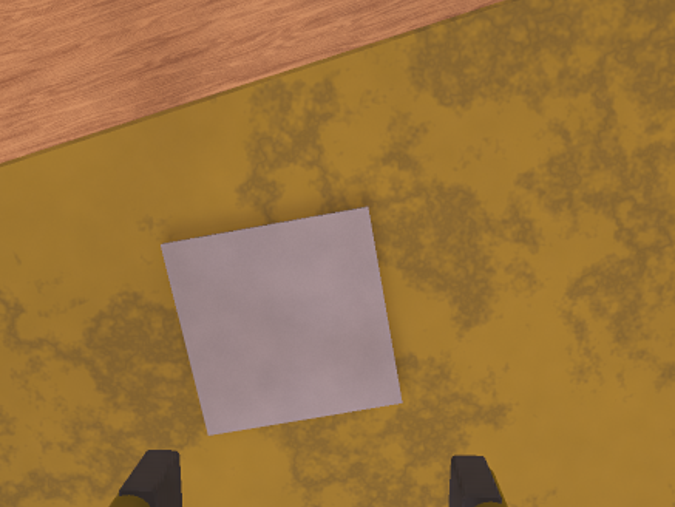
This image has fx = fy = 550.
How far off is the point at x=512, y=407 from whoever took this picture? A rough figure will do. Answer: approx. 26 cm
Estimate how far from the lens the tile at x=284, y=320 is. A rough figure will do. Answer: approx. 25 cm
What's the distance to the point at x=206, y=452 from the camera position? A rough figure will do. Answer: approx. 27 cm
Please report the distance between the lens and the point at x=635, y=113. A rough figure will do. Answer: approx. 23 cm
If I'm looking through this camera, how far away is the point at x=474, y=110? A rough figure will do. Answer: approx. 24 cm
